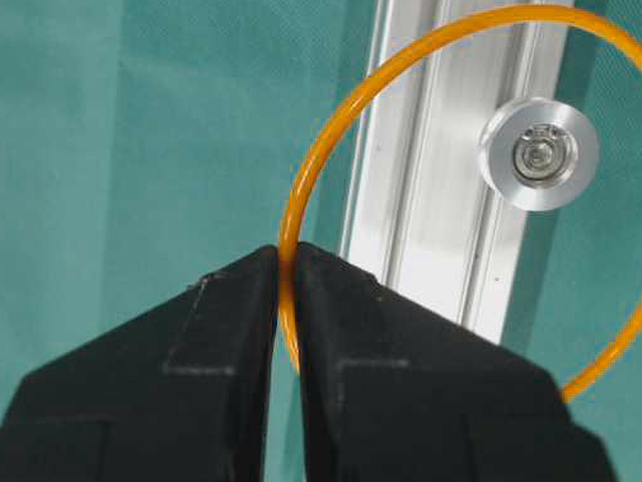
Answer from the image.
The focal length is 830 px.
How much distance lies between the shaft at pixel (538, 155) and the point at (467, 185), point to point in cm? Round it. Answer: 4 centimetres
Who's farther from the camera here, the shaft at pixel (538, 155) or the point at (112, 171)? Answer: the point at (112, 171)
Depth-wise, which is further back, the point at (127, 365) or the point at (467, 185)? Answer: the point at (467, 185)
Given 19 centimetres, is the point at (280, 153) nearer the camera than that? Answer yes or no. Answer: no
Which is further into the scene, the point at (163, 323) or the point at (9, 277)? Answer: the point at (9, 277)
